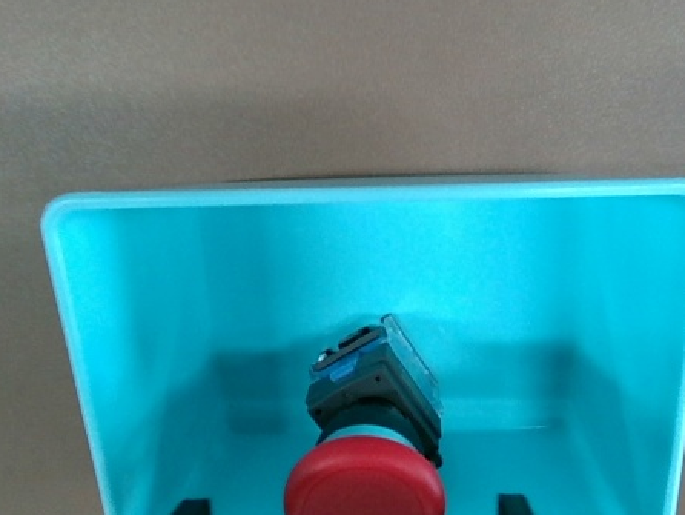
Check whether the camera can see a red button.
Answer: yes
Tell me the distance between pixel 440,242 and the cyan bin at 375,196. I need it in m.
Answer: 0.075 m
